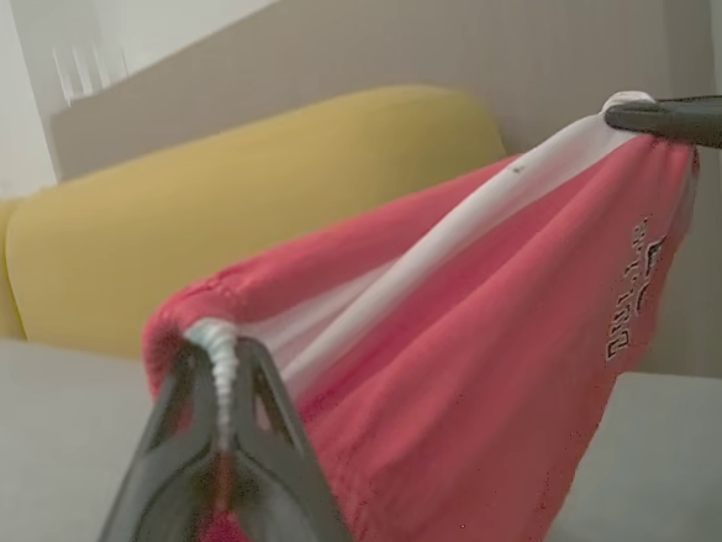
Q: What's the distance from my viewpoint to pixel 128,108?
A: It's 139.0 centimeters away.
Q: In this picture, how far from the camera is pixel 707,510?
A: Pixel 707,510 sits about 37.6 centimeters away.
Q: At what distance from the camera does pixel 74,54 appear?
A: Maybe 168.4 centimeters.
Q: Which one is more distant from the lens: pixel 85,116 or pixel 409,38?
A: Pixel 85,116, it's more distant.
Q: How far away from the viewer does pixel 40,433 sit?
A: Maybe 63.2 centimeters.
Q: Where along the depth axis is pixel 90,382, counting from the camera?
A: Roughly 81.6 centimeters from the viewpoint.
